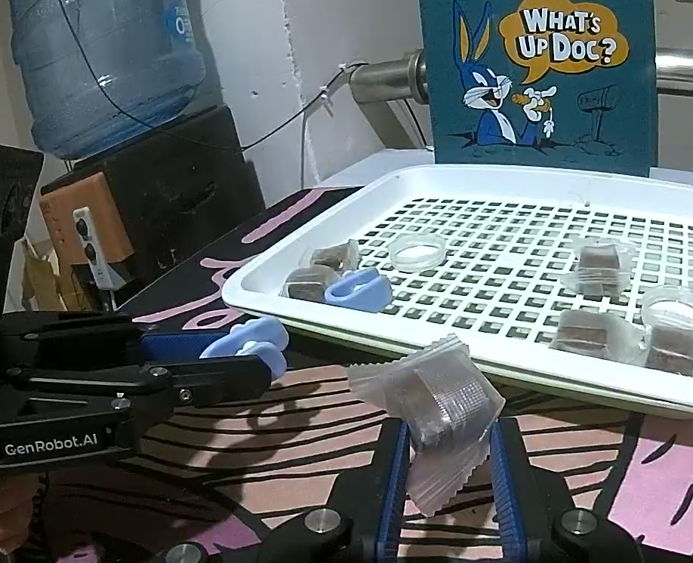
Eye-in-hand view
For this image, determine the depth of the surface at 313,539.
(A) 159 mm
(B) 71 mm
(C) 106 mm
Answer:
B
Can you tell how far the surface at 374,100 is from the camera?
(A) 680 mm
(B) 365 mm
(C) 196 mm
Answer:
A
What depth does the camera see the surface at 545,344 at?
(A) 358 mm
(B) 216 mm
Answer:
B
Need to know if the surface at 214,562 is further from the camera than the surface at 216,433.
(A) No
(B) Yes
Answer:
A
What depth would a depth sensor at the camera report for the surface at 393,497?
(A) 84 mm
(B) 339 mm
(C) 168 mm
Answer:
A
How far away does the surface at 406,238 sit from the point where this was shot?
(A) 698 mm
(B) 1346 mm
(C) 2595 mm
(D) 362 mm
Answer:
D
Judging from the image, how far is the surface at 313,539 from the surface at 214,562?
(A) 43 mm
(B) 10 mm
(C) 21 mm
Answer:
C
